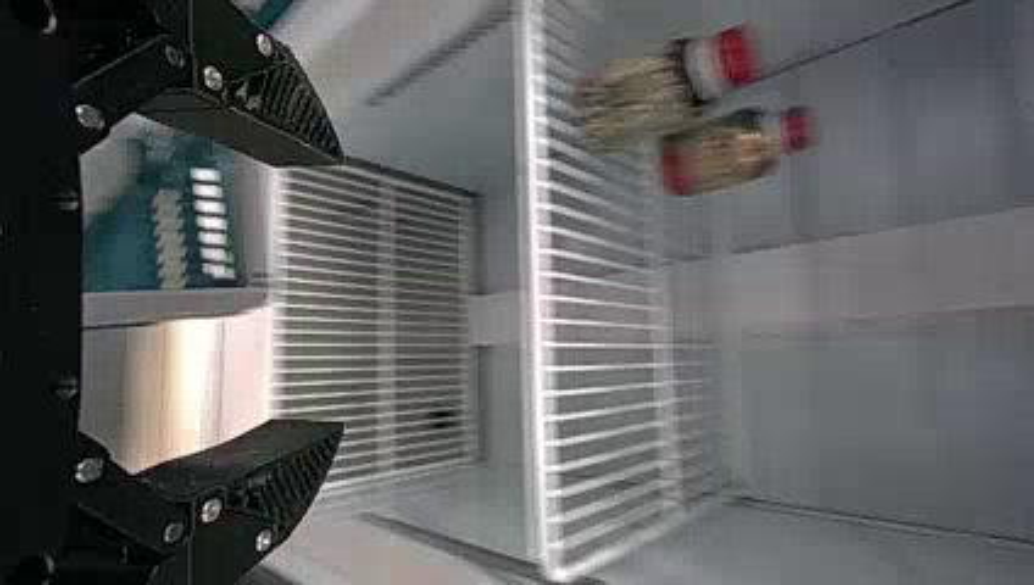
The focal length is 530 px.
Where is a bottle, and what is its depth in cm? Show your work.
Location: (723, 152)
Opposite edges: (726, 117), (746, 178)
Apparent size = √((746 - 726)² + (178 - 117)²) = 64 px
Actual size ≈ 5.6 cm
Depth = focal length · actual size / apparent size = 530 · 5.6 / 64 = 46.4 cm
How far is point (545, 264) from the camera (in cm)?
36.9
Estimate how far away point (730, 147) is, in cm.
46.6
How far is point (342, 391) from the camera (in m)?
0.76
